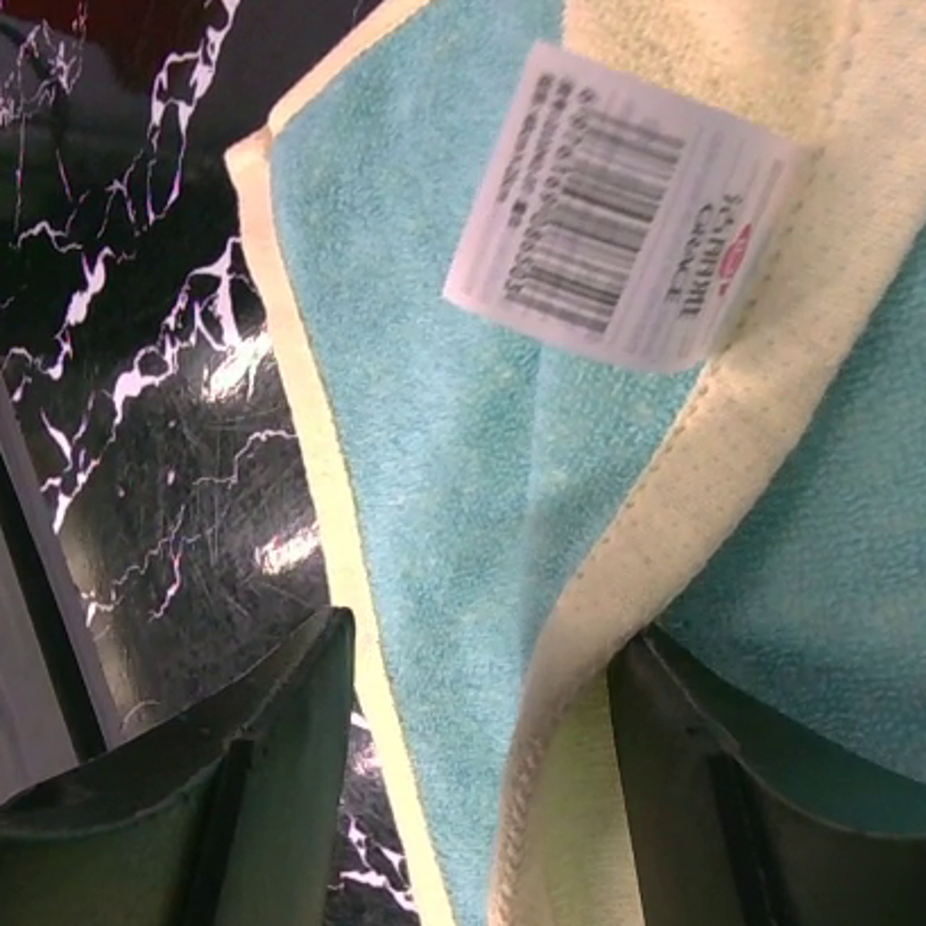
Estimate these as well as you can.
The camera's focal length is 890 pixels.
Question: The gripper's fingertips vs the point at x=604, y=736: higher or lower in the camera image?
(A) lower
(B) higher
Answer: B

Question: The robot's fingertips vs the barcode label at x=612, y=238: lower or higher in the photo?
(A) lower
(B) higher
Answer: A

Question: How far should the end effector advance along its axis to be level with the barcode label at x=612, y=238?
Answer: 1.4cm.

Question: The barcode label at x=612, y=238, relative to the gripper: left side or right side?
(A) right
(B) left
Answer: A

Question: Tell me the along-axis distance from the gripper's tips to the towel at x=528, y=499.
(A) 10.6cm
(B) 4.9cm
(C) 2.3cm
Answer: C

